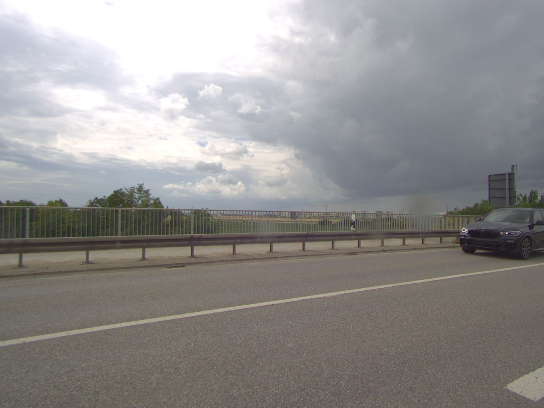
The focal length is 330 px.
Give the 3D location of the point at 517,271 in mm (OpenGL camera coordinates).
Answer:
(6162, -1639, -8511)

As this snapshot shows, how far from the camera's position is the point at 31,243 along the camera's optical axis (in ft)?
23.9

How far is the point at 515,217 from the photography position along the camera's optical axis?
1391cm

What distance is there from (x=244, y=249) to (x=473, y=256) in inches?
294

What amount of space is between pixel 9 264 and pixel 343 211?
1308cm

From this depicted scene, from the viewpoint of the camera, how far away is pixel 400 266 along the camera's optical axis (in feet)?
28.8

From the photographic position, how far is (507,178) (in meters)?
29.8

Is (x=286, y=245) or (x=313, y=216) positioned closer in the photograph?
(x=286, y=245)

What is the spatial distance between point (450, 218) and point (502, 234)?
32.4 feet

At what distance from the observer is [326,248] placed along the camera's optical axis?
11.6 metres

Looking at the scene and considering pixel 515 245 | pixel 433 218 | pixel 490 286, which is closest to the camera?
pixel 490 286

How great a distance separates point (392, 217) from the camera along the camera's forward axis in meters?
18.2

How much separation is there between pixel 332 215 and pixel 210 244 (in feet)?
21.8

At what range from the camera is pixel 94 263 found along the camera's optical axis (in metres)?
7.69

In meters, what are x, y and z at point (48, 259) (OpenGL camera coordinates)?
(-5.39, -1.29, -7.97)

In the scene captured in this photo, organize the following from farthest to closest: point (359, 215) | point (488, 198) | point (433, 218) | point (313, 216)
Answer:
point (488, 198) > point (433, 218) > point (359, 215) > point (313, 216)

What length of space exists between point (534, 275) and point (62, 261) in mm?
11271

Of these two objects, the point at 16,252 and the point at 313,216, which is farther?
the point at 313,216

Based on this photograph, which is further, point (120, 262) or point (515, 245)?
point (515, 245)

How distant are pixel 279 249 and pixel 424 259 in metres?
4.40

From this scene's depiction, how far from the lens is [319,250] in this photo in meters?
11.1

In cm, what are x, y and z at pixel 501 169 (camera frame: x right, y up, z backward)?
(2039, 295, -3020)

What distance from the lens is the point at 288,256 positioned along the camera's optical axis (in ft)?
31.8
